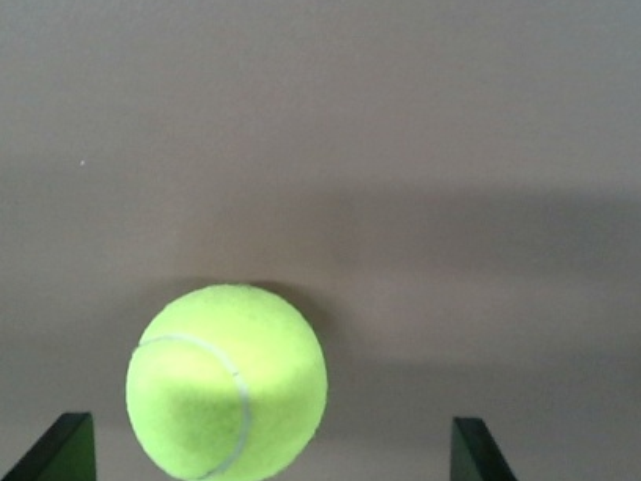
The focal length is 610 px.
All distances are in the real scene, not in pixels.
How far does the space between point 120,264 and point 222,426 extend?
8.3 cm

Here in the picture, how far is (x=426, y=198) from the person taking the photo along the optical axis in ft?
0.72

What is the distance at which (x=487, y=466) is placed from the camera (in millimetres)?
126

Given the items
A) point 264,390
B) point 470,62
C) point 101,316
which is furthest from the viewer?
point 101,316

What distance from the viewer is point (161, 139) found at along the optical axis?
215 mm

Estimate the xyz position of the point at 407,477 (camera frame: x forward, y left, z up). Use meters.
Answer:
(0.252, -0.035, -0.096)

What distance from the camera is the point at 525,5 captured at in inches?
7.91

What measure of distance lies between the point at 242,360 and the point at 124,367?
0.274 feet

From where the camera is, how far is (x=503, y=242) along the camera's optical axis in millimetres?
224

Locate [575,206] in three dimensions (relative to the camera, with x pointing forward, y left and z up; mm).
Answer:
(220, -93, 12)

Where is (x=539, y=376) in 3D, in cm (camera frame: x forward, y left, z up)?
(23.9, -8.5, -5.3)

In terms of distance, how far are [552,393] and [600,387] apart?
0.75 inches

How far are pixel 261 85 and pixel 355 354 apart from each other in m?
0.11

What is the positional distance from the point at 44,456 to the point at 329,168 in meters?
0.13

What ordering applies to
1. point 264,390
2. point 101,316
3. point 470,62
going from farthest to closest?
1. point 101,316
2. point 470,62
3. point 264,390

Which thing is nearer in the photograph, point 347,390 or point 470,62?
point 470,62

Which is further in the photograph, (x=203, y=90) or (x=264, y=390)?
(x=203, y=90)

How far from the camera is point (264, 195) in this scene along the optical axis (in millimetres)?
220

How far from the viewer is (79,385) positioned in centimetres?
24.2

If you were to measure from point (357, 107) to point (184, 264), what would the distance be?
0.282 ft

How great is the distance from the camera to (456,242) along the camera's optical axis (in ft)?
0.74

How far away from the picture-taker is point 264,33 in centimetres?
20.4

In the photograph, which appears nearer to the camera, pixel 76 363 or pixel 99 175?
pixel 99 175
